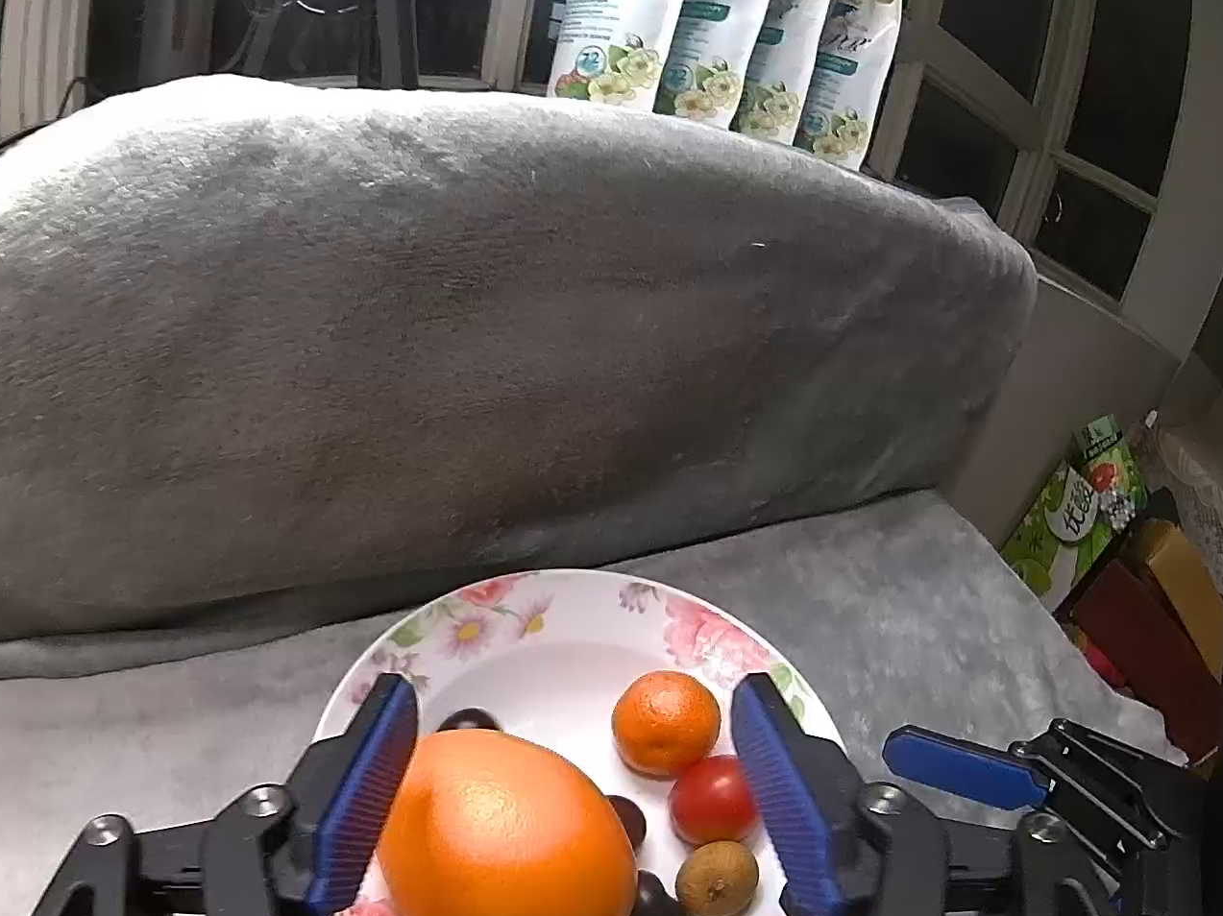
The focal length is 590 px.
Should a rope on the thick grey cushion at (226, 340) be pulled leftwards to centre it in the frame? No
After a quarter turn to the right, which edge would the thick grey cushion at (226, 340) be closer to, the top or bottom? Top
